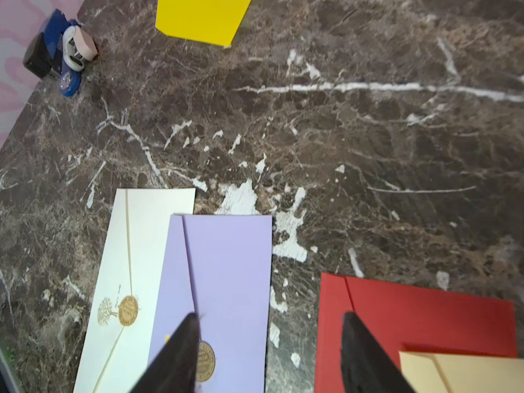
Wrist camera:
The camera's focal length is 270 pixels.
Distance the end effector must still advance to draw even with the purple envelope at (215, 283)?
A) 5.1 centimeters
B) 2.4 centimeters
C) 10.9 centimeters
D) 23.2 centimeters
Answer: C)
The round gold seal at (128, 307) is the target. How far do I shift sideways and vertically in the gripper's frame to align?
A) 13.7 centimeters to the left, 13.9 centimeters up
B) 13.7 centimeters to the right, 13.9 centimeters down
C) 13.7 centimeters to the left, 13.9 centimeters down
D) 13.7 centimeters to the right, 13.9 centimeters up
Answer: C)
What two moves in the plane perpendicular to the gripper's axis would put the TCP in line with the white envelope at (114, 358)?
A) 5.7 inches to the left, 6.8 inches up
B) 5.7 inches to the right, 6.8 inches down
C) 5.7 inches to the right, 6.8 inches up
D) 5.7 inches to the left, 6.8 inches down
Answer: D)
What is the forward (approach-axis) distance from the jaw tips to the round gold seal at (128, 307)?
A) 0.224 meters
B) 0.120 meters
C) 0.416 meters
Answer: B)
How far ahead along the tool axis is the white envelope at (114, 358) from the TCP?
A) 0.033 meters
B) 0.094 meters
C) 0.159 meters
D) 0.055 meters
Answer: B)
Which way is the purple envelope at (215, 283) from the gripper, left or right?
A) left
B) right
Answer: A)
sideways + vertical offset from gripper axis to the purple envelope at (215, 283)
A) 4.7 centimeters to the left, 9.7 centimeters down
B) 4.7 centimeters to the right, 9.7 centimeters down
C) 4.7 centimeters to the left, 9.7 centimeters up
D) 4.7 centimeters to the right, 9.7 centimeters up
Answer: A)
